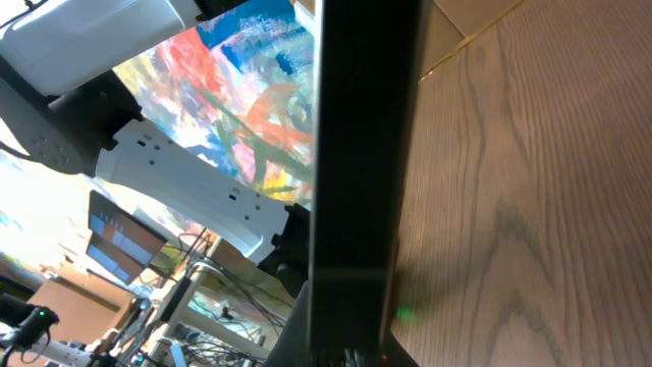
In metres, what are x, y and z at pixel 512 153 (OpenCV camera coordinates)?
(0.233, -0.035, 0.403)

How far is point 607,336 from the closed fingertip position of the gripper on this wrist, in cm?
24.7

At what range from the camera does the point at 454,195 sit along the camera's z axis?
44.2 cm

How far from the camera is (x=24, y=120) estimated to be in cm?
26.9

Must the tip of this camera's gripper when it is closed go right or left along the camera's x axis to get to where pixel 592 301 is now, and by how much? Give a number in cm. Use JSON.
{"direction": "right", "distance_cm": 20.1}

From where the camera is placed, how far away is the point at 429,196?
1.589 ft

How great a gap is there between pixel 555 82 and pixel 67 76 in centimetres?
52.7

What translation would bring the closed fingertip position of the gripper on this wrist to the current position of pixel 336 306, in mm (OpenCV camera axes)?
(2, -14, -40)

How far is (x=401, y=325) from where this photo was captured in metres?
0.38

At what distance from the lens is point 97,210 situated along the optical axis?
1458 mm

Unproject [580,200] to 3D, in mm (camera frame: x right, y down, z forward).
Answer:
(235, 17, 299)

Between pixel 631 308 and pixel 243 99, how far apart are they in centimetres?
97.0

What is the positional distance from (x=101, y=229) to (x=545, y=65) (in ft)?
6.31

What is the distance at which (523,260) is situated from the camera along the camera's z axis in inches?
12.11

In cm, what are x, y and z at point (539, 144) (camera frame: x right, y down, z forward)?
(24.9, -4.3, 37.7)

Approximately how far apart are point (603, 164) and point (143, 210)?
6.148ft

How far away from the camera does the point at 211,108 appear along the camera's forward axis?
1.08m

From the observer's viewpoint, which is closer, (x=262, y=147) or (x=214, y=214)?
(x=214, y=214)

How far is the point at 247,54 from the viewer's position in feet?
2.95

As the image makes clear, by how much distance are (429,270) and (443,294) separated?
4.1cm

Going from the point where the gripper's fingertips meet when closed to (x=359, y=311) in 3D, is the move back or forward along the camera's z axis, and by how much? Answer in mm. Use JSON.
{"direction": "back", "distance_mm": 40}

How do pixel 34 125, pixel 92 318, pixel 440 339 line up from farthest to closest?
pixel 92 318 → pixel 440 339 → pixel 34 125

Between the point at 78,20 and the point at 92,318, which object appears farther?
the point at 92,318

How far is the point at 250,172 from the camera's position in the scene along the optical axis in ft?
4.14

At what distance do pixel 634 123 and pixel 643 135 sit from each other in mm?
19

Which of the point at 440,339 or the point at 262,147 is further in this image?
the point at 262,147

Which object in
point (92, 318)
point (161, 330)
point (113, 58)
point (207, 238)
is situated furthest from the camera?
point (92, 318)
